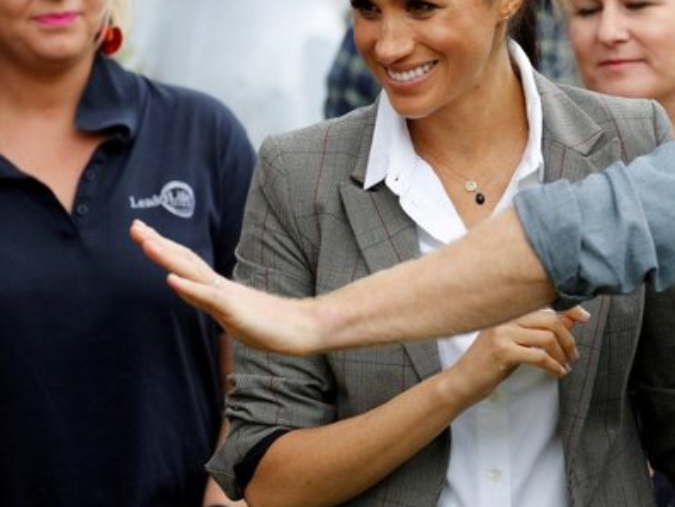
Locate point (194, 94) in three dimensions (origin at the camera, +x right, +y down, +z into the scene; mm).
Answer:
(-308, -343, 9865)

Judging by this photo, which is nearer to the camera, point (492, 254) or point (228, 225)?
point (492, 254)

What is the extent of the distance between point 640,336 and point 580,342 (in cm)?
28

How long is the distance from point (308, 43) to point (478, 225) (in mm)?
7085

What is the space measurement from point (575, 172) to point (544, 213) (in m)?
1.29

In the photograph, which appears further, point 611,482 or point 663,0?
point 663,0

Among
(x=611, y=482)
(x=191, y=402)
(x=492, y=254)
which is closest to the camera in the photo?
(x=492, y=254)

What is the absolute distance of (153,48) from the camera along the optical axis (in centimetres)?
1425

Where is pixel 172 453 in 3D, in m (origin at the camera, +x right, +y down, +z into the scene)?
(-0.33, 0.41, 9.31)

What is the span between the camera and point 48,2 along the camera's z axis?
9380 mm

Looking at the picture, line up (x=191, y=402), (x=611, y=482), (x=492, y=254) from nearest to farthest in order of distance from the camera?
(x=492, y=254) → (x=611, y=482) → (x=191, y=402)

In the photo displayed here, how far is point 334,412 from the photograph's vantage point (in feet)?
25.0

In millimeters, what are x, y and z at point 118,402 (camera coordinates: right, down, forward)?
(-440, 299, 9210)

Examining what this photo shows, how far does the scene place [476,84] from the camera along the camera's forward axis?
768 centimetres

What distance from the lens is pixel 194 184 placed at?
9462 millimetres

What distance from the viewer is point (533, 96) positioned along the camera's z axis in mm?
7802

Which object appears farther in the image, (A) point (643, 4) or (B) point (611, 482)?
(A) point (643, 4)

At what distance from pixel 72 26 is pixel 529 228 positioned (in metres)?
3.17

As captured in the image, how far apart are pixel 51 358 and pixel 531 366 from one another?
1880 millimetres

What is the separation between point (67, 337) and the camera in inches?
359

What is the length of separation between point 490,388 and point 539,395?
0.53 m

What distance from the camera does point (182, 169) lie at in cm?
948

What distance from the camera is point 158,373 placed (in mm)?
9261
